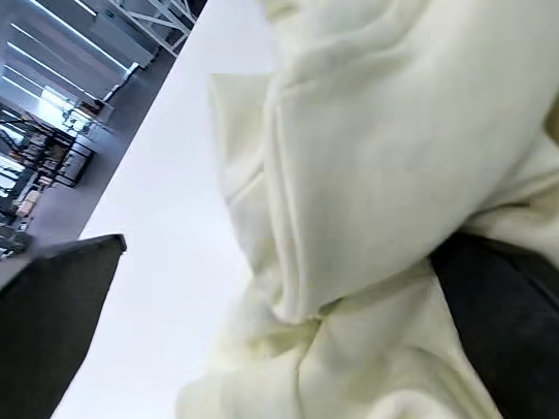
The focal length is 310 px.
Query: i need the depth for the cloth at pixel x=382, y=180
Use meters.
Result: Maybe 0.063 m.
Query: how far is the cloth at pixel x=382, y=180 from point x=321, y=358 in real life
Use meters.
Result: Straight line: 0.048 m.
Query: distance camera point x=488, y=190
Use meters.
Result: That's 0.063 m.
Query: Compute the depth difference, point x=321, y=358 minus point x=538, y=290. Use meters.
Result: Roughly 0.025 m farther from the camera.
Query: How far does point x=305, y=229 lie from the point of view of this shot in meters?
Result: The camera is 0.062 m from point x=305, y=229.
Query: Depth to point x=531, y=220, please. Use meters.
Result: 0.062 m or so.
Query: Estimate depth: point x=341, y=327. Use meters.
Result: 0.077 m, roughly.
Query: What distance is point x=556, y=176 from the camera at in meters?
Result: It's 0.060 m away.
